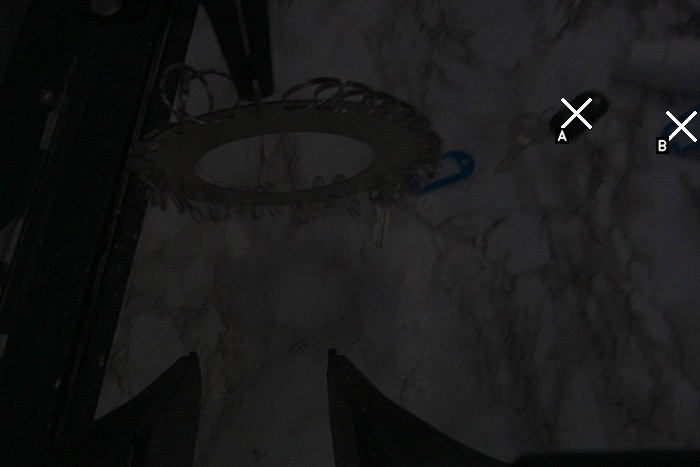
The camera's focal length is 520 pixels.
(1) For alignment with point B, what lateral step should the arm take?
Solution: 26.4 cm to the right
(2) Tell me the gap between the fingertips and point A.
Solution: 32.3 cm
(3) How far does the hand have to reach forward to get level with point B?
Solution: 21.4 cm
